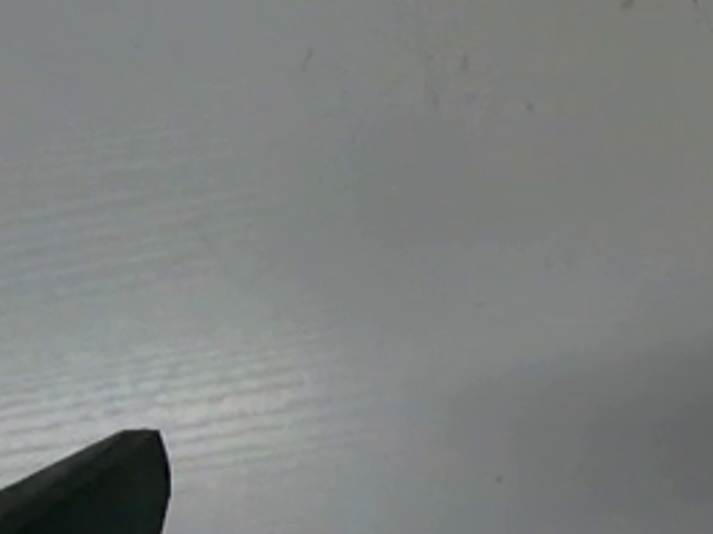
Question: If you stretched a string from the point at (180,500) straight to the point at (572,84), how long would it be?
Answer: 16.7 centimeters.

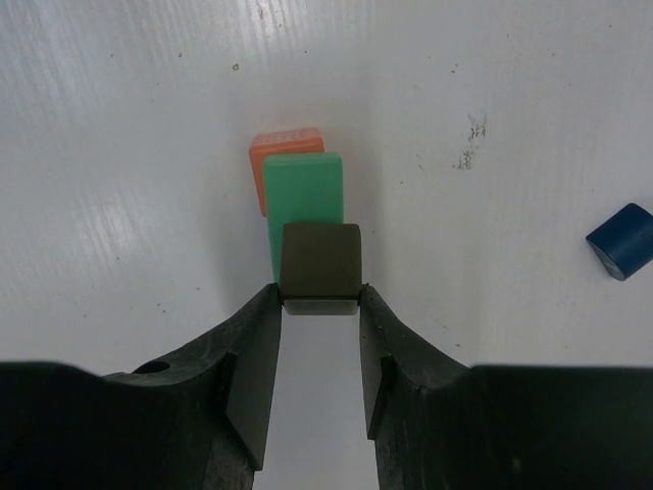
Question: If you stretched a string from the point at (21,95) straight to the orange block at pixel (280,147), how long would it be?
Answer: 11.1 centimeters.

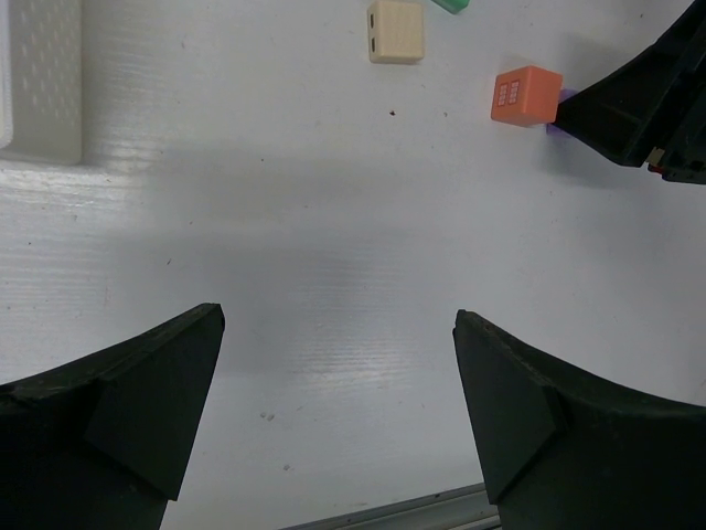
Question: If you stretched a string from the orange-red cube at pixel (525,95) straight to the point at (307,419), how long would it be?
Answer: 24.6 centimeters.

